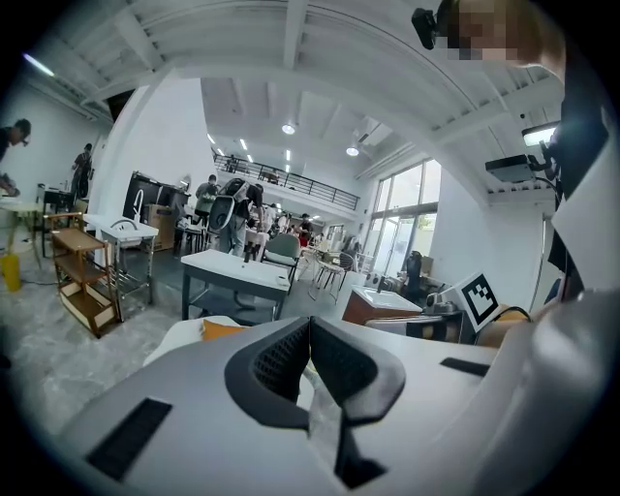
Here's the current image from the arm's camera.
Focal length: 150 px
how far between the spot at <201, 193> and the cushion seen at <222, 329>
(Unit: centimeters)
about 332.4 cm
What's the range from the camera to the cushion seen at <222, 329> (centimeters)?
about 64.4 cm
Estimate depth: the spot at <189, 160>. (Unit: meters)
about 2.692 m
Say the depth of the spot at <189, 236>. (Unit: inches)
about 99.2 in
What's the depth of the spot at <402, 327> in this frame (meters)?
about 0.146 m
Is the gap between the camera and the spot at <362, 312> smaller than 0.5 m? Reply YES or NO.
NO
